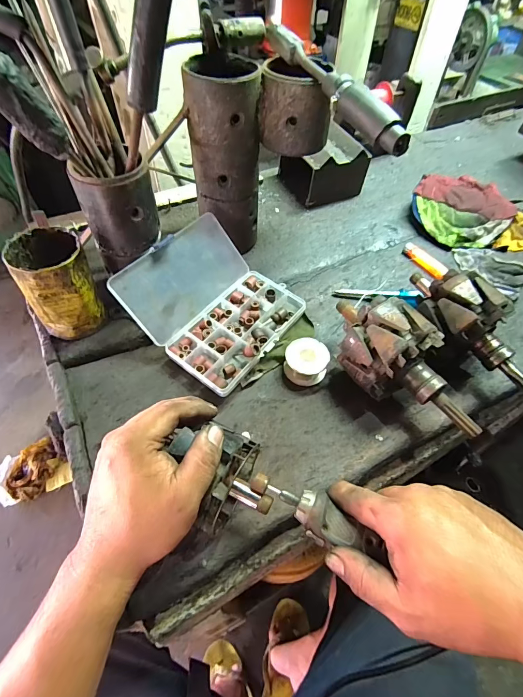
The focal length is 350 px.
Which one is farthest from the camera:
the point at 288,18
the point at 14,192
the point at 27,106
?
the point at 14,192

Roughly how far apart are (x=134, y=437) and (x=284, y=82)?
1.295 feet

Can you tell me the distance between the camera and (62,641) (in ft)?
0.78

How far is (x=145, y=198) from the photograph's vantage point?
1.263 feet

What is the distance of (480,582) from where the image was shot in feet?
0.70

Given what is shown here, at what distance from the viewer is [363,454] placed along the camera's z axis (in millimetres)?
386

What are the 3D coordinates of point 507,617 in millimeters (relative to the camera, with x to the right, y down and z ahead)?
(143, 157, 204)

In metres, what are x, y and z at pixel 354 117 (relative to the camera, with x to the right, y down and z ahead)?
(0.087, -0.218, 0.327)

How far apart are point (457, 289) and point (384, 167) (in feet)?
1.53

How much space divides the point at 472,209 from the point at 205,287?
18.51 inches

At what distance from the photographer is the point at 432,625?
0.22 meters

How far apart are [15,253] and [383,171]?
67.5 centimetres

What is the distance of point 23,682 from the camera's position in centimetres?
23.4

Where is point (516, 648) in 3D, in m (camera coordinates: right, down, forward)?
(0.147, 0.173, 0.202)

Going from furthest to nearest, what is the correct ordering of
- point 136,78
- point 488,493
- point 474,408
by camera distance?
point 488,493
point 474,408
point 136,78

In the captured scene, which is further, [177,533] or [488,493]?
[488,493]

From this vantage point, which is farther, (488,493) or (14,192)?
(14,192)

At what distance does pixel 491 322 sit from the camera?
0.39 metres

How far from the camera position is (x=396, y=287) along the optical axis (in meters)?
0.54

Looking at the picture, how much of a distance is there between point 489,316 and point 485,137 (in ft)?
2.39

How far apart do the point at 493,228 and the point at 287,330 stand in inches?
15.85

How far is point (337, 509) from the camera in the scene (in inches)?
11.59
